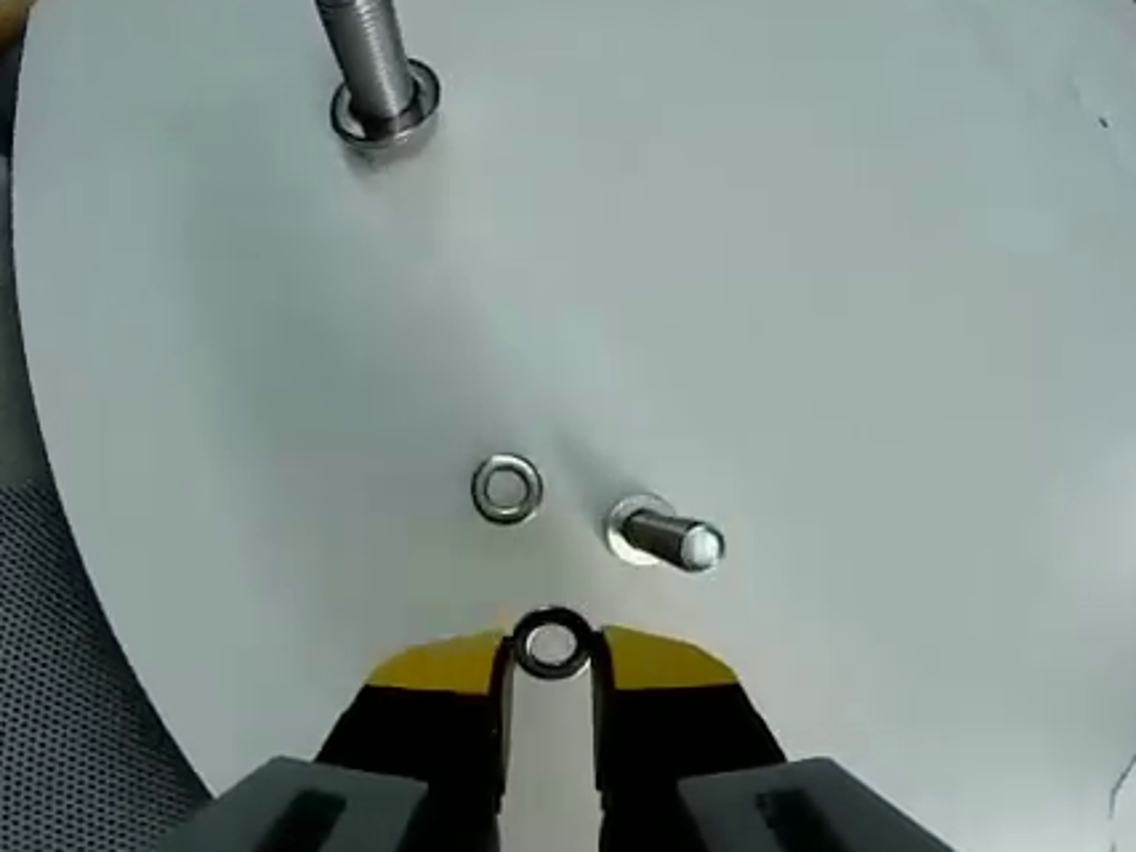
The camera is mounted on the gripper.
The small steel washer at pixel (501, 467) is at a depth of 0.16 meters.
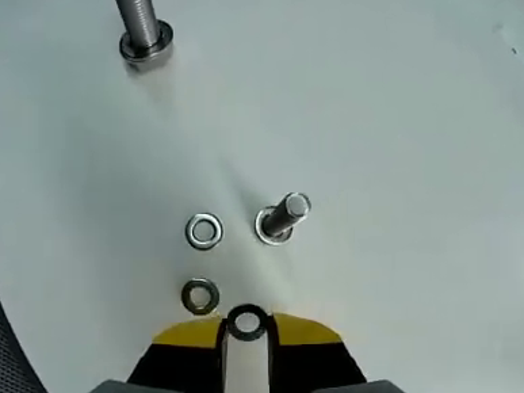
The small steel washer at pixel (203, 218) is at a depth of 0.15 meters.
